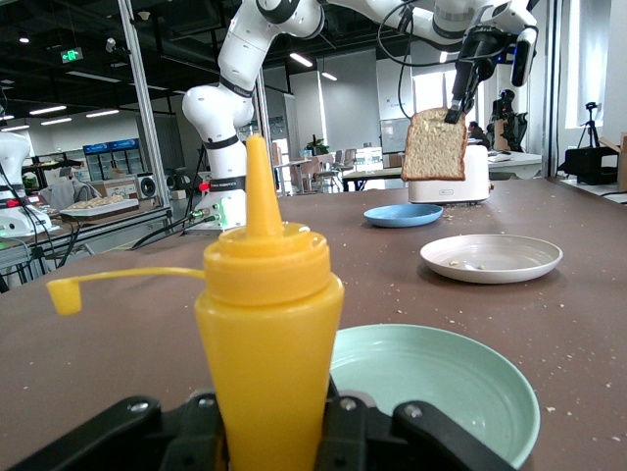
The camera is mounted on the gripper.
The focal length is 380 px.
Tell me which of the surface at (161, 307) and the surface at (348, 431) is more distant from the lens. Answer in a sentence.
Between the surface at (161, 307) and the surface at (348, 431), the object deeper in the scene is the surface at (161, 307).
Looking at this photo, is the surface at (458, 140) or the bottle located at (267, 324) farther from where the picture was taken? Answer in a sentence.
In this photo, of the surface at (458, 140) and the bottle located at (267, 324), the more distant one is the surface at (458, 140).
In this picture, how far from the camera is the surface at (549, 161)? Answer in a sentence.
The z-distance from the camera to the surface at (549, 161) is 149.2 cm.
